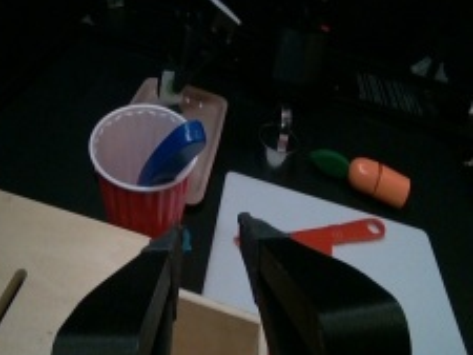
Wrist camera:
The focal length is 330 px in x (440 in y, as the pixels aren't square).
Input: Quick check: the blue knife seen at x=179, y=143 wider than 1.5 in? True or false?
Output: False
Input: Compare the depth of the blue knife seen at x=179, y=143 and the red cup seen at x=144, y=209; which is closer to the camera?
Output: The blue knife
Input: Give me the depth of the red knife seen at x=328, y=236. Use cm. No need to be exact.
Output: 36 cm
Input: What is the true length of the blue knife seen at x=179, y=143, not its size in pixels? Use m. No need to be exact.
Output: 0.06 m
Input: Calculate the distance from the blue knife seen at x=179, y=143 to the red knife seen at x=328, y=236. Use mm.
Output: 225 mm
